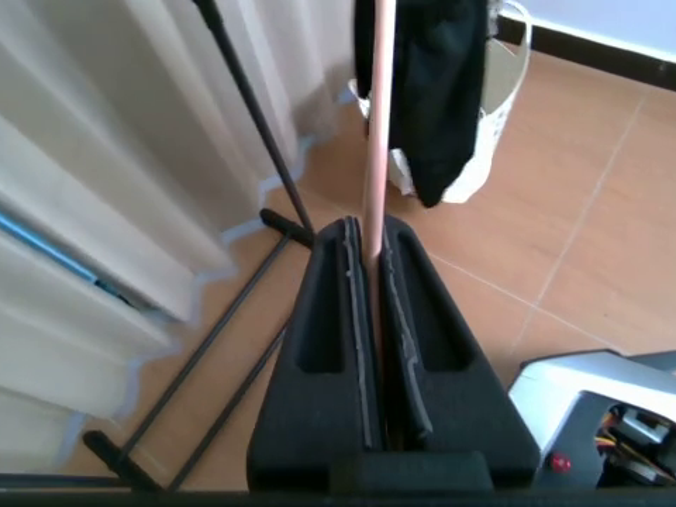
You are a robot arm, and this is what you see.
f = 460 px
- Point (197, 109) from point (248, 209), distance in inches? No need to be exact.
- Roughly 15 inches
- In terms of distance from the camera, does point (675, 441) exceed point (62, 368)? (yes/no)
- No
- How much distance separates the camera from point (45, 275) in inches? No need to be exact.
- Roughly 34 inches
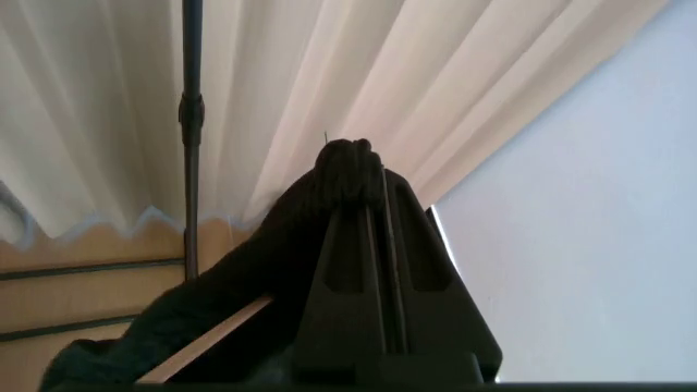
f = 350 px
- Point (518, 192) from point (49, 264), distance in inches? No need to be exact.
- Roughly 58 inches
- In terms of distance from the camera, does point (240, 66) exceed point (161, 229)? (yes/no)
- No
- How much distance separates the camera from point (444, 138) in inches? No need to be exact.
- Roughly 43 inches
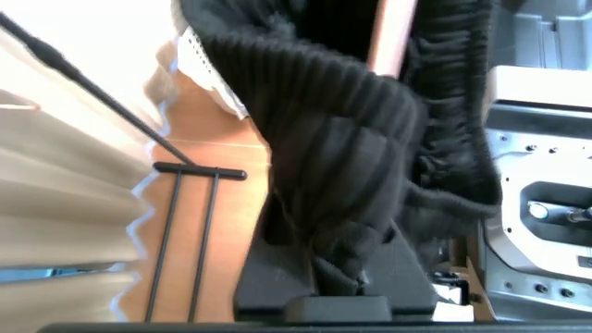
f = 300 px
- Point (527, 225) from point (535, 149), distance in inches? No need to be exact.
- Roughly 4 inches
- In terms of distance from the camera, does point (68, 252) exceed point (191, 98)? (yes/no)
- No
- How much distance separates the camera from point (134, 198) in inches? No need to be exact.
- Roughly 48 inches
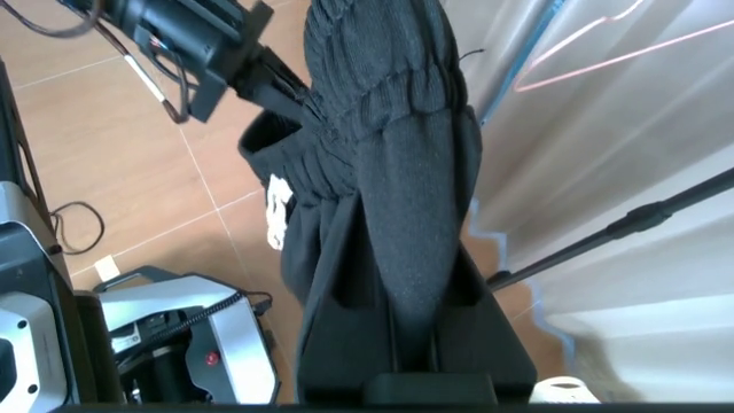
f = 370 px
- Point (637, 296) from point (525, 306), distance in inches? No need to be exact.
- Roughly 17 inches
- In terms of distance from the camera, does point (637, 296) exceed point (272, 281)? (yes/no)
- No
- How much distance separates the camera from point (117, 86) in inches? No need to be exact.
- Roughly 55 inches
